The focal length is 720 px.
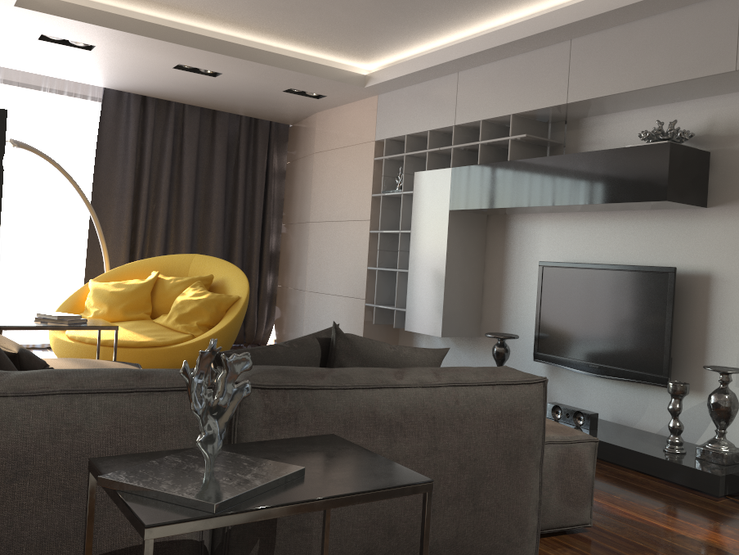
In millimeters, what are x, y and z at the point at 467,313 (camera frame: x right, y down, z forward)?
(757, 275, 5524)

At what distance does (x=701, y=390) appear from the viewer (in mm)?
3933

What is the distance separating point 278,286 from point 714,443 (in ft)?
18.2

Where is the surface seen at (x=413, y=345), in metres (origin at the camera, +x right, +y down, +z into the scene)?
(0.39, 0.60, 6.37)

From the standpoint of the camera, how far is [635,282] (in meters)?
4.19

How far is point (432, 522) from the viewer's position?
215 cm

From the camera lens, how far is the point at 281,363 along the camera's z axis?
7.68 feet

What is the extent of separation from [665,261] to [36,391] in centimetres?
350

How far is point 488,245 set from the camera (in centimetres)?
556

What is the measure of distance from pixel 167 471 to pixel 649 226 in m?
3.57

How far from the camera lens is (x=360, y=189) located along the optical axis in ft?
21.3

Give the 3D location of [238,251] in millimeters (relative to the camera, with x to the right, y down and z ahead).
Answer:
(-1417, -282, 7996)

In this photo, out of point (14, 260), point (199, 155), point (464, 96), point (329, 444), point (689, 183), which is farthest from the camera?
point (199, 155)

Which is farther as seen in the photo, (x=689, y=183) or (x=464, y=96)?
(x=464, y=96)

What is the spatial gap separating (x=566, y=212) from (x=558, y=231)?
0.15 metres

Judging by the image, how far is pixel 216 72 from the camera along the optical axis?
6.18 m

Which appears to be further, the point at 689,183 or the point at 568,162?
the point at 568,162

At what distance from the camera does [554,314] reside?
4747 millimetres

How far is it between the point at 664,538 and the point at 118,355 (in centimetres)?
385

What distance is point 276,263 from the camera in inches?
329

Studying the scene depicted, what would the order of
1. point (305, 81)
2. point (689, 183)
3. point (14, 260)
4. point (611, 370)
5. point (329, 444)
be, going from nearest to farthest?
point (329, 444) < point (689, 183) < point (611, 370) < point (305, 81) < point (14, 260)

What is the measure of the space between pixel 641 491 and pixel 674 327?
1136 mm

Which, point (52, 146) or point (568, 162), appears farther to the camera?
point (52, 146)
